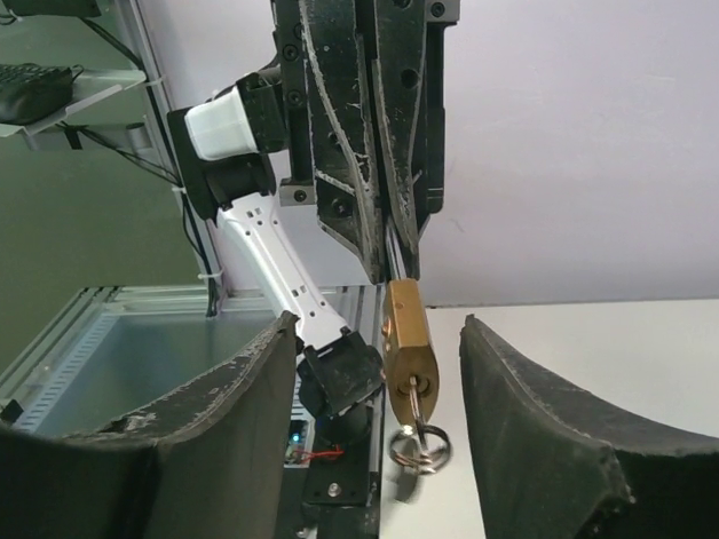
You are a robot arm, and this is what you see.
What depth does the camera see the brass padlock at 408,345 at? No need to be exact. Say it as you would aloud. Twelve centimetres
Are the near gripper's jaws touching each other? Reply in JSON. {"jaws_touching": false}
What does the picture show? A black and white robot arm's gripper holds a brass-coloured padlock with a small ring hanging from it, seen between the dark jaws of another gripper.
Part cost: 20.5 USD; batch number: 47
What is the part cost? 20.5 USD
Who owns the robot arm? Can't tell from the photo.
